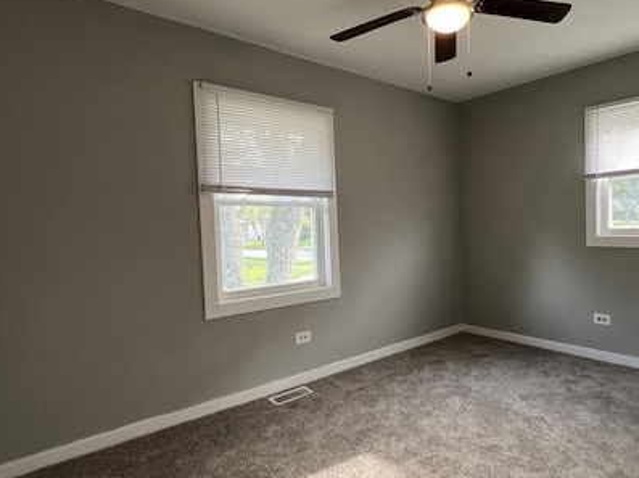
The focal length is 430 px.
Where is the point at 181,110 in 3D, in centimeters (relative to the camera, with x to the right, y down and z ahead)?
(-84, -82, 297)

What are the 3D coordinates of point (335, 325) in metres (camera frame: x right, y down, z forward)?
(0.16, 0.73, 3.66)

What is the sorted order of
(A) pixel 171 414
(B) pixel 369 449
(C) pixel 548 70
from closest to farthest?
(B) pixel 369 449 < (A) pixel 171 414 < (C) pixel 548 70

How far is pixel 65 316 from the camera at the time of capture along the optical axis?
2.64 meters

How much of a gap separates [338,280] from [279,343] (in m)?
0.70

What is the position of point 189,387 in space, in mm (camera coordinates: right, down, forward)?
(-813, 967, 2999)

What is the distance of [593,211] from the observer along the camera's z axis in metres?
3.35

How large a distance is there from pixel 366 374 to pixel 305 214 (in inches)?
55.2

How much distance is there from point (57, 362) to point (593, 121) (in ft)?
13.5

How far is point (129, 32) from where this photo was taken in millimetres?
2819

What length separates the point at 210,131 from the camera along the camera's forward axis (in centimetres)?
306

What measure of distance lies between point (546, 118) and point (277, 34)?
2.42 meters

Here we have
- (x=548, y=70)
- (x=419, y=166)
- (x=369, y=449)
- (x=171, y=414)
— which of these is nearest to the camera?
(x=369, y=449)

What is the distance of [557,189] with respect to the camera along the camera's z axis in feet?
11.8

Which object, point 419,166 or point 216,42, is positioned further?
point 419,166

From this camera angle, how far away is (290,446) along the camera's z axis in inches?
99.3

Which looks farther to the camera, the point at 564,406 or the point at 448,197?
the point at 448,197

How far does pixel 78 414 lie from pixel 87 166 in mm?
1382

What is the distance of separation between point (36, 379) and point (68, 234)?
778mm

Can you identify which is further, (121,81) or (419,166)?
(419,166)

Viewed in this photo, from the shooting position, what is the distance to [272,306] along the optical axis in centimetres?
333

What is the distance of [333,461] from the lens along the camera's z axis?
2.32 meters

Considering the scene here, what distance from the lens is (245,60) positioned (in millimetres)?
3225
